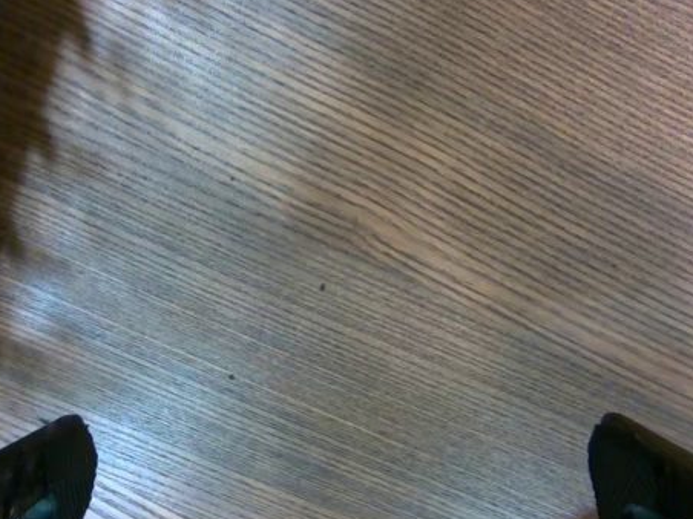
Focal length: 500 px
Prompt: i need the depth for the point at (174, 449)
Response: 18.0cm

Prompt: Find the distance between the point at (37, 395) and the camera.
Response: 18.0cm

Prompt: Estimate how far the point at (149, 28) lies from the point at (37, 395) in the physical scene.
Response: 13.5cm

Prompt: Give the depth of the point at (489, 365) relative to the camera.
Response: 16.4cm

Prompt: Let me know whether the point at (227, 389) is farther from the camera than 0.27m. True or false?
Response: False

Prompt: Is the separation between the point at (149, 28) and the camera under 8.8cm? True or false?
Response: False

